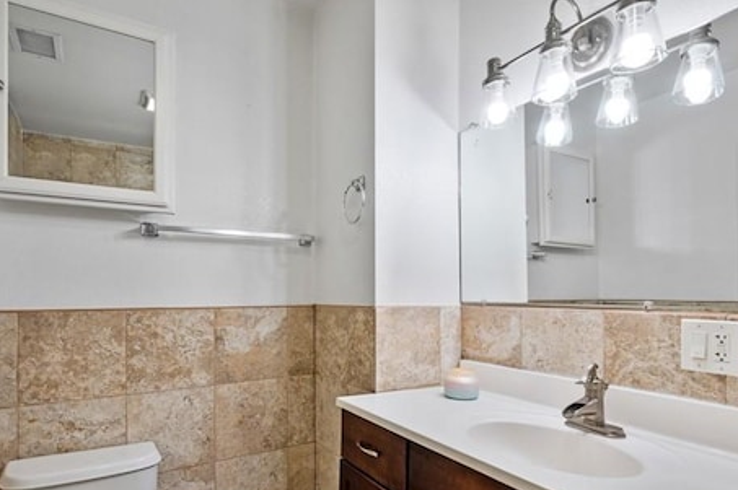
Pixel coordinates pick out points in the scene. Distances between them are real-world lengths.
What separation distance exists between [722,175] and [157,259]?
1.71 meters

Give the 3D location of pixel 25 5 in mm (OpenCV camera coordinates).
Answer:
(-1041, -718, 1429)

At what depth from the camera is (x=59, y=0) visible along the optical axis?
4.83 feet

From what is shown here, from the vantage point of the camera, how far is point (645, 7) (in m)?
1.13

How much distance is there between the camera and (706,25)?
1.12 m

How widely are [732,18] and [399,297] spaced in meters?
1.15

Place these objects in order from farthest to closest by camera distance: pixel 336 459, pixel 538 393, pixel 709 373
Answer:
pixel 336 459 > pixel 538 393 > pixel 709 373

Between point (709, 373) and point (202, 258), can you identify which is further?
point (202, 258)

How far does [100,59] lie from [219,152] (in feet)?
1.52

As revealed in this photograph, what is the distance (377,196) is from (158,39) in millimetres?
928

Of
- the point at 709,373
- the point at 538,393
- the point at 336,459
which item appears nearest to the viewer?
the point at 709,373

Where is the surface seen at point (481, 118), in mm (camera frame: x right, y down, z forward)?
(408, -452, 1647)

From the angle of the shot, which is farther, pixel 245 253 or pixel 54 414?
pixel 245 253

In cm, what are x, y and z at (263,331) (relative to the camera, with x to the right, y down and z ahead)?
(-42, 35, 176)

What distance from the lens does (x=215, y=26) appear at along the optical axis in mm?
1825

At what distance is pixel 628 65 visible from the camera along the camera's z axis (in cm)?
120

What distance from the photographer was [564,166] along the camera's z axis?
57.9 inches

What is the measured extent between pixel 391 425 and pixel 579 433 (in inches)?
18.7

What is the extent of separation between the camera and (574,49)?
1397 mm

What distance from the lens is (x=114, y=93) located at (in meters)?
1.57

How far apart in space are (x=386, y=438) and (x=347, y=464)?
0.28 metres

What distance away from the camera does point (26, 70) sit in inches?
56.7

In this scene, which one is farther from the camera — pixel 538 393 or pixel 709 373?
pixel 538 393
